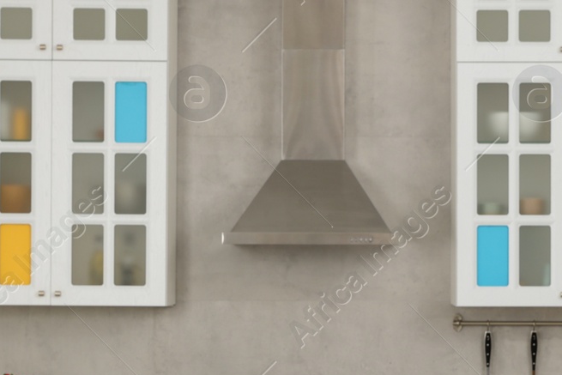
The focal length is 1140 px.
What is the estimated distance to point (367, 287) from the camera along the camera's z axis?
440cm

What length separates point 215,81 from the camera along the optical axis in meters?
4.48

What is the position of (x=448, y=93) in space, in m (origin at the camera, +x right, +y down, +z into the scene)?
(0.65, -0.37, 4.43)

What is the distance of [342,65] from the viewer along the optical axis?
172 inches

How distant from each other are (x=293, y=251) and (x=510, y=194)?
2.92ft

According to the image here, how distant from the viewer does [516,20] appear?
4.09 metres

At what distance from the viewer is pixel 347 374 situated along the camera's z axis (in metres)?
4.37

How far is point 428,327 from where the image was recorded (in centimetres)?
436

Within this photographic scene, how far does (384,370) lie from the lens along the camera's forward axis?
14.3 ft

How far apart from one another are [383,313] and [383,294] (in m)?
0.07

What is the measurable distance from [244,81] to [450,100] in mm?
801

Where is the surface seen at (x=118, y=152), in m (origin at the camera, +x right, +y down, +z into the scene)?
(-0.58, -0.12, 4.16)

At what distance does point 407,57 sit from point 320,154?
0.53 meters

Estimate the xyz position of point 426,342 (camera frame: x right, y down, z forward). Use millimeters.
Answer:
(565, 601, 4356)

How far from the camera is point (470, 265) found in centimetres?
404

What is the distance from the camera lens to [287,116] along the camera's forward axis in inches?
171

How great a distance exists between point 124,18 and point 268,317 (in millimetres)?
1239

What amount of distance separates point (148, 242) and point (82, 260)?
0.79ft
